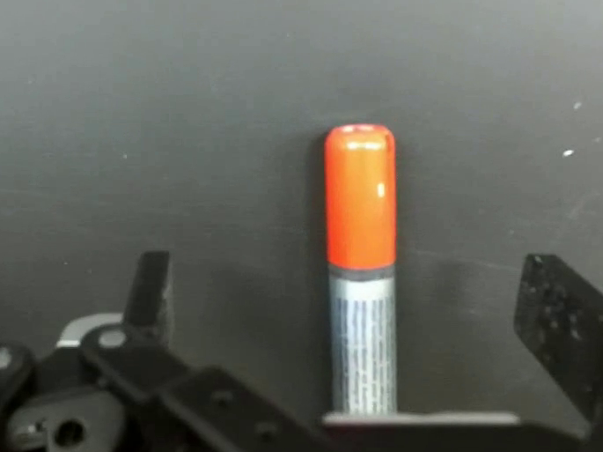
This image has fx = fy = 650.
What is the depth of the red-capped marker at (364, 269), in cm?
17.5
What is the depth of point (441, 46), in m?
0.173
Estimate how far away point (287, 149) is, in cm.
18.0
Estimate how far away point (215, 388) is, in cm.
9.4
